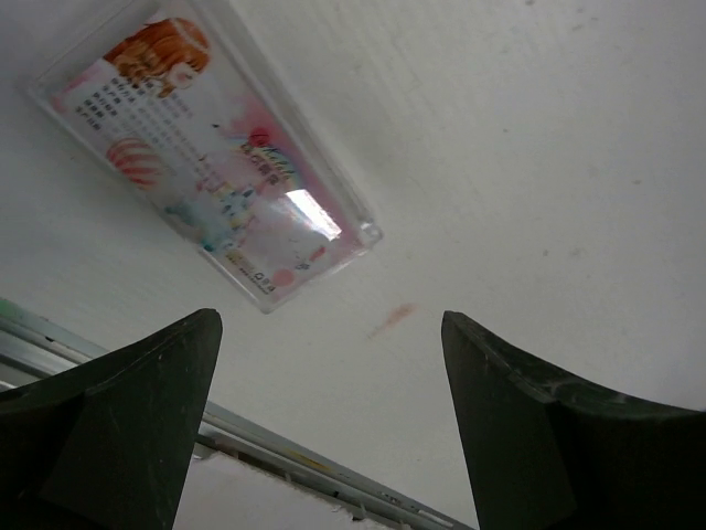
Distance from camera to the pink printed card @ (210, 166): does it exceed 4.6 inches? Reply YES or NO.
YES.
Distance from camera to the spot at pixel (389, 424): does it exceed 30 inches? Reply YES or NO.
NO.
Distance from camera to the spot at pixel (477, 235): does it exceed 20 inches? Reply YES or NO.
NO.
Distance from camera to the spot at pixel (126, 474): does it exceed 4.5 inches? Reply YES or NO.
NO.
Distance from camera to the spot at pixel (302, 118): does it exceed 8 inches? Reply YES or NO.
NO.
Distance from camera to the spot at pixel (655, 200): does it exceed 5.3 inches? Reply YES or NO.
YES.
